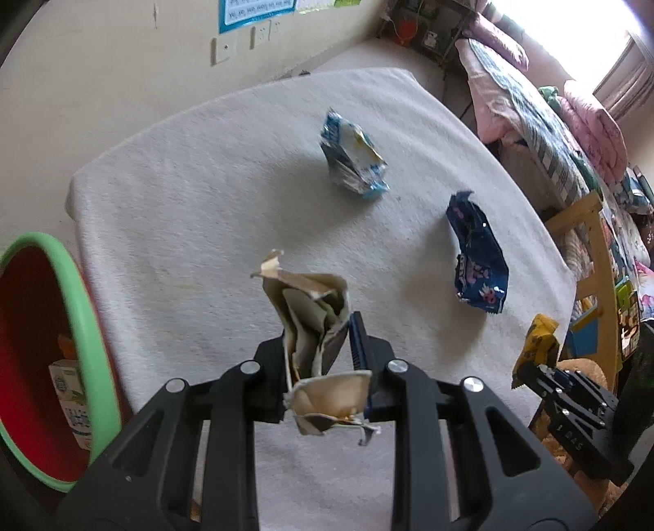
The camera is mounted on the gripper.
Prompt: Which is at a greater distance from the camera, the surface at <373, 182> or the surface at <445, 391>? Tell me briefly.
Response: The surface at <373, 182> is more distant.

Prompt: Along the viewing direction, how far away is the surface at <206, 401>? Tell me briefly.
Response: It's 0.064m away.

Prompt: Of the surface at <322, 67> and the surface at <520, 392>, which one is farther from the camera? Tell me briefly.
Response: The surface at <322, 67> is farther.

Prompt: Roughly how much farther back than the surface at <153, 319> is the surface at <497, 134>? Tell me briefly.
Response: The surface at <497, 134> sits 0.279m further back.

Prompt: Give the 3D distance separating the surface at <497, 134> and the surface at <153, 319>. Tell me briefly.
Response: Just about 0.673m.

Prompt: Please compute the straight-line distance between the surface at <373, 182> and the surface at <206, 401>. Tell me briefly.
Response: 0.186m

